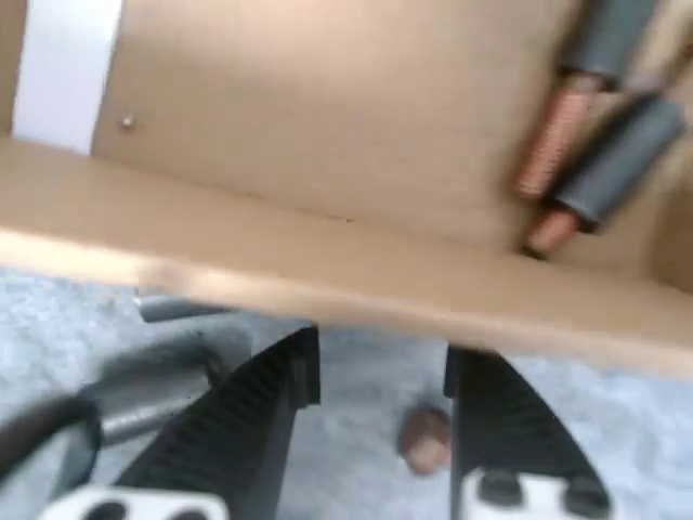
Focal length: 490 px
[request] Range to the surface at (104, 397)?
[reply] 123 mm from the camera.
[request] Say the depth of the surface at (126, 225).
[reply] Estimated at 72 mm.
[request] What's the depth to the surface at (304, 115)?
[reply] The camera is 124 mm from the surface at (304, 115).
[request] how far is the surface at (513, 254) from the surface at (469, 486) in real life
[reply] 84 mm
